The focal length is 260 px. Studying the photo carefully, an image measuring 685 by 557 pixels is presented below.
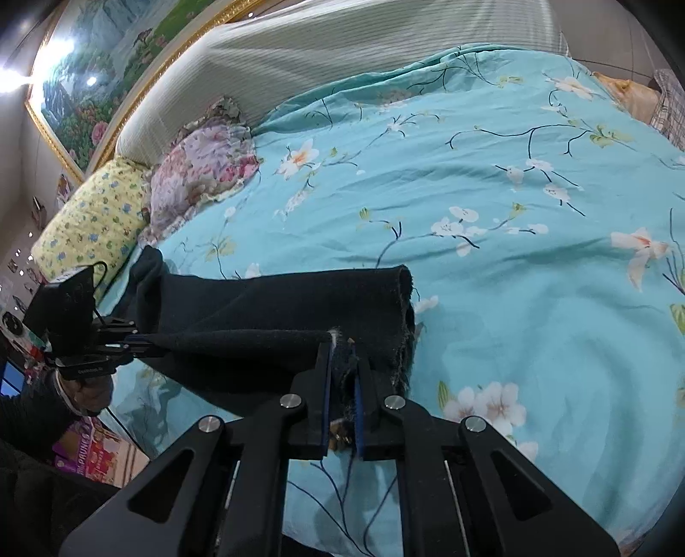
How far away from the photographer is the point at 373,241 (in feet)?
0.745

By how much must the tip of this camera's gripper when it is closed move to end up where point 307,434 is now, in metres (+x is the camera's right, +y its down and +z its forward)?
(-0.011, 0.008, -0.061)

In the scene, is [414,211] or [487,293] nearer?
[487,293]

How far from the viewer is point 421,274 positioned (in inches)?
7.08

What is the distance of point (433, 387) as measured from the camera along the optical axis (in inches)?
5.14

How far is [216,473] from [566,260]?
0.199 m

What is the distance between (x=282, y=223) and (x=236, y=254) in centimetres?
8.5

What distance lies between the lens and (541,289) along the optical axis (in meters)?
0.125

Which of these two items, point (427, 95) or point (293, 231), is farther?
point (427, 95)

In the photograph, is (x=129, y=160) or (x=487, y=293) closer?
(x=487, y=293)

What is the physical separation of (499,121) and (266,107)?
54.0cm

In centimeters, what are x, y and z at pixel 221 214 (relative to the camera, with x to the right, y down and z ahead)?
(-24.7, -14.2, 49.3)

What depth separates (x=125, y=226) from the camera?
623 mm

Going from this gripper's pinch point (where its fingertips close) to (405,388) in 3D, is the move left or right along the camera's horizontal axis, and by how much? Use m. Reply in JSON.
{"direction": "right", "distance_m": 0.036}

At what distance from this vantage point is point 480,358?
127 millimetres

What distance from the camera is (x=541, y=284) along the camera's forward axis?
0.416 feet

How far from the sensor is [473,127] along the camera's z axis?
259mm

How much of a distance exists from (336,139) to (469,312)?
410 mm

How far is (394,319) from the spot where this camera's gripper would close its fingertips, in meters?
0.039

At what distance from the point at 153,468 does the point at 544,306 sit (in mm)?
190

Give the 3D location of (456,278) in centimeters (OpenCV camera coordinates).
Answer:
(7.6, -0.3, 16.1)

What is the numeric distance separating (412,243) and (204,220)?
50.2 centimetres

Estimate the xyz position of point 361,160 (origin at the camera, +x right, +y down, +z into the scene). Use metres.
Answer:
(0.029, -0.172, 0.339)

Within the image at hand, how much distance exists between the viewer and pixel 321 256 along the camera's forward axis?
253 millimetres

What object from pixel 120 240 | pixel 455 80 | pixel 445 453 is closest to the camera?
pixel 445 453

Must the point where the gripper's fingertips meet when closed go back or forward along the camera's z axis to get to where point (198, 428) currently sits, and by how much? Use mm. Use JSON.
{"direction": "back", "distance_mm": 68}

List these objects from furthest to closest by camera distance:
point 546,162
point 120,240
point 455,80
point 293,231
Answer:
point 120,240 > point 455,80 > point 293,231 > point 546,162
